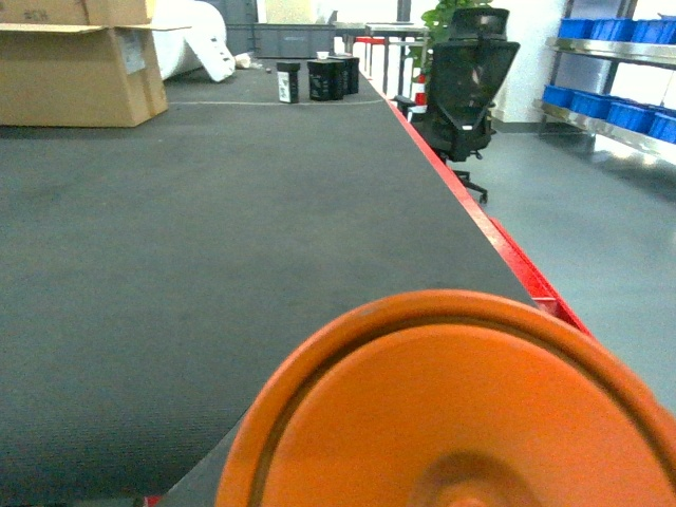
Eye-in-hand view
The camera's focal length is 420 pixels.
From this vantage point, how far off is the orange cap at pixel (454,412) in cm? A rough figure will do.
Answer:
about 8cm
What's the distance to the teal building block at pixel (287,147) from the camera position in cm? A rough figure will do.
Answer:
I can't spot any teal building block.
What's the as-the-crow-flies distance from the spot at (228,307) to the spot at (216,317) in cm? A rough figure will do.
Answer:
about 2cm
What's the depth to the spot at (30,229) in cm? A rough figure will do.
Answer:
about 64cm
